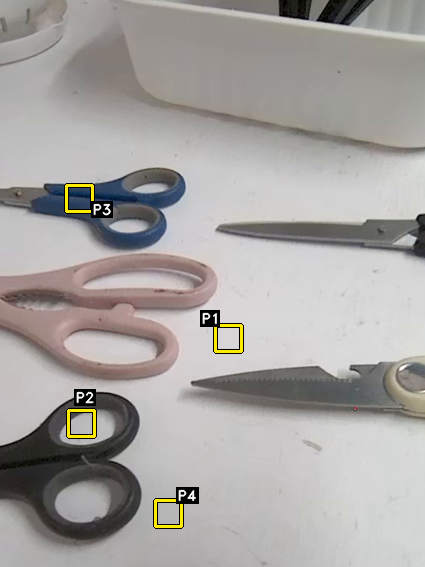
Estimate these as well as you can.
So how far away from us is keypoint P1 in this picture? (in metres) about 0.247 m
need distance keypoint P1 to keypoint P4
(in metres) about 0.089 m
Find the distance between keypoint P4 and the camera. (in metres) about 0.184 m
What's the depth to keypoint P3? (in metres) about 0.323 m
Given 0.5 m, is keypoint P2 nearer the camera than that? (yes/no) yes
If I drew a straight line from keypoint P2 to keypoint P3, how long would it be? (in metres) about 0.149 m
